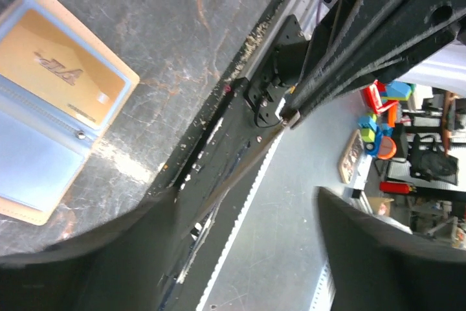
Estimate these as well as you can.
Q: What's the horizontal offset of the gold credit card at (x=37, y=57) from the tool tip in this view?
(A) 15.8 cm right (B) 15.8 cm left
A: (B) 15.8 cm left
